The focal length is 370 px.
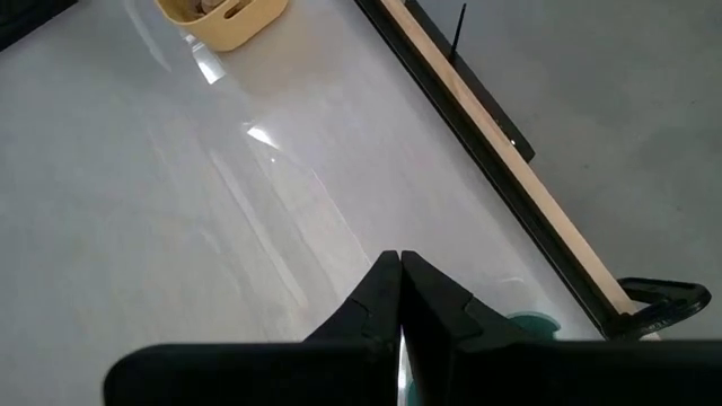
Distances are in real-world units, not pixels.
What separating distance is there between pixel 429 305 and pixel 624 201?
4.542 feet

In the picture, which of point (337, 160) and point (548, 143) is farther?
point (548, 143)

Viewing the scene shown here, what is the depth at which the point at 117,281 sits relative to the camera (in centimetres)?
43.3

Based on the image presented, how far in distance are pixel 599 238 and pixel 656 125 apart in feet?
1.414

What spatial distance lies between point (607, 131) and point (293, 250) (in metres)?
1.246

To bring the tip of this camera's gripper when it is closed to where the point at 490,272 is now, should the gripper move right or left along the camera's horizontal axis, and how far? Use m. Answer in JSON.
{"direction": "right", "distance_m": 0.118}

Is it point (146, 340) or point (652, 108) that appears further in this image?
point (652, 108)

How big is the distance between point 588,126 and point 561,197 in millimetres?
267

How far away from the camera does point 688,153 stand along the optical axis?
1.183m

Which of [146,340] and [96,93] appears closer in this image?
[146,340]

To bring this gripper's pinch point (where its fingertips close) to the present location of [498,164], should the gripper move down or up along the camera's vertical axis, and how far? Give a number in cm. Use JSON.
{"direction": "up", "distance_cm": 6.1}

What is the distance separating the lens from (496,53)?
132.8 centimetres

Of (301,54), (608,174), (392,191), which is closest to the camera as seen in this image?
(392,191)

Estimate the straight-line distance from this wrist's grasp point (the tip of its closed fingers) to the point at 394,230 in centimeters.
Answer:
29.5

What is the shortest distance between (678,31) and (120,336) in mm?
1764

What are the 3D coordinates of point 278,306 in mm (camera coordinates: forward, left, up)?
(405, 98, -113)

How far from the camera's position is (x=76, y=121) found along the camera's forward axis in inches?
18.84

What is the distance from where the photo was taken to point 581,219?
119.1cm

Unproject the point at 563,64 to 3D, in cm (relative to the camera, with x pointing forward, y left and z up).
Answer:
(128.8, -69.4, 49.1)

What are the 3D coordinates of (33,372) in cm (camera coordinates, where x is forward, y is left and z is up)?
(42.5, 39.0, -19.7)

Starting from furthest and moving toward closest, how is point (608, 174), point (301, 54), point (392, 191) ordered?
point (608, 174) > point (301, 54) > point (392, 191)

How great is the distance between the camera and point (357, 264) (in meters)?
0.403

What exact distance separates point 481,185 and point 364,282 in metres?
0.342

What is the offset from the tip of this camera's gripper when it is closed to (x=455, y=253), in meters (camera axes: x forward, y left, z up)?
(0.282, -0.083, -0.034)

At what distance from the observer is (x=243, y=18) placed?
417 millimetres

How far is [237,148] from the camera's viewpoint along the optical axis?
44.3cm

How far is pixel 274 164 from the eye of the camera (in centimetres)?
43.4
